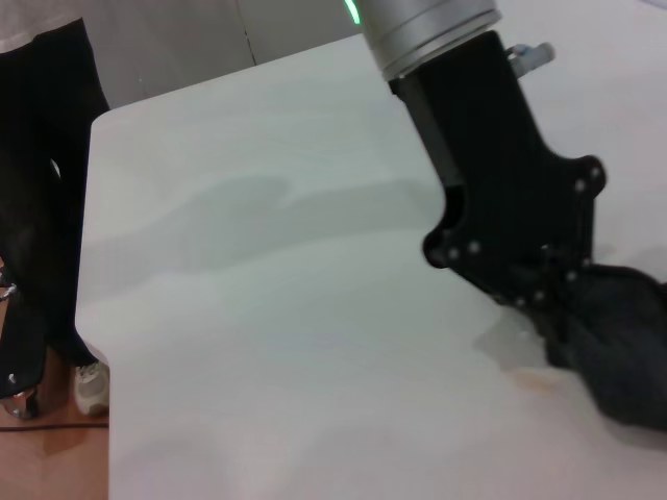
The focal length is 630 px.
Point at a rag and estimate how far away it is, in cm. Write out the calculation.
Pixel: (625, 359)
Endpoints: (607, 266), (607, 415)
Size in the image = 415 - 266 = 149 px
Actual size: about 6.6 cm
Distance = focal length * actual size / size in the image = 630 * 6.6 / 149 = 27.9 cm
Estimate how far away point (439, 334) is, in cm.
35.2
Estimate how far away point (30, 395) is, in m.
1.386
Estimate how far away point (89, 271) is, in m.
0.464
